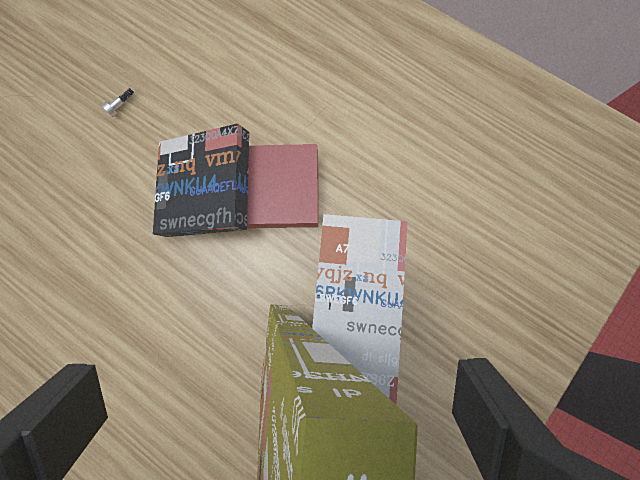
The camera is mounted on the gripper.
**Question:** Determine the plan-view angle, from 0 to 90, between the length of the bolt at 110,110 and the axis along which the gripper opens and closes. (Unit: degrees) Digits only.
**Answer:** 43

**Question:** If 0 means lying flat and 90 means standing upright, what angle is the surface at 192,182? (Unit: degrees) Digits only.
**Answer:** 20

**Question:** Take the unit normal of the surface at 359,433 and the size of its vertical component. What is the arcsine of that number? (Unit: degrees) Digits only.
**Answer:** 78

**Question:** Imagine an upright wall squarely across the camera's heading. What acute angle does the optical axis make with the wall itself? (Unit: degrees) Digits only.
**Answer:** 9

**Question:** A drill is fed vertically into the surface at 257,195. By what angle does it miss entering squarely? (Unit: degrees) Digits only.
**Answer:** 0

